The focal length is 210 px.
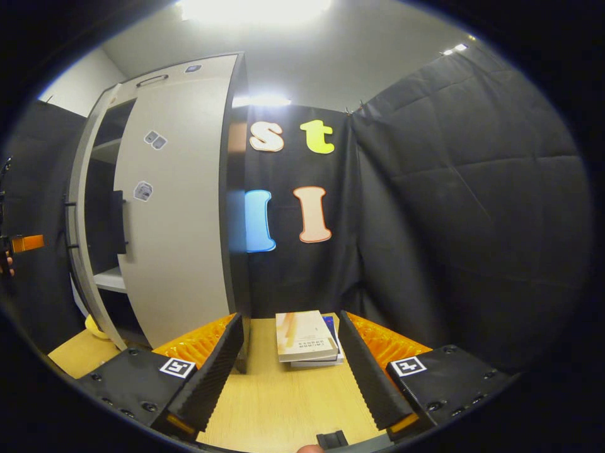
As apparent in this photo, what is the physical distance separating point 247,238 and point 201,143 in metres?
0.54

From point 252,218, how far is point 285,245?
0.23 metres

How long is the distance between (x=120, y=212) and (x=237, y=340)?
1.228ft

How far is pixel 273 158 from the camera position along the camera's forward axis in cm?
95.6

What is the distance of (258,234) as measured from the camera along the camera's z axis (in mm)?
830

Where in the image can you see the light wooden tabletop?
(276, 390)

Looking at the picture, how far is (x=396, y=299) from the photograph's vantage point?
31.30 inches

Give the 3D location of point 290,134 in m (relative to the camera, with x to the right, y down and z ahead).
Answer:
(-0.058, -0.582, 1.010)

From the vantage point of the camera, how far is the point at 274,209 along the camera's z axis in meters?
0.93

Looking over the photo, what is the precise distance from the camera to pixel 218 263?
360 mm

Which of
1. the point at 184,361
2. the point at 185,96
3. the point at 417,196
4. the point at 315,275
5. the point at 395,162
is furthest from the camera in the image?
the point at 315,275

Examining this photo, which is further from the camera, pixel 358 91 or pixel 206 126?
pixel 358 91

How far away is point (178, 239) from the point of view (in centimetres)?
32.9

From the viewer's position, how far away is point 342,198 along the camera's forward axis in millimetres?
1088

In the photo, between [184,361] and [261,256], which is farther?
[261,256]

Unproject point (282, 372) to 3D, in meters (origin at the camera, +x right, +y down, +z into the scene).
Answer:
(-0.055, 0.522, 0.470)

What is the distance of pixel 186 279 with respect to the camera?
338mm

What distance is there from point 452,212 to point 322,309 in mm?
850
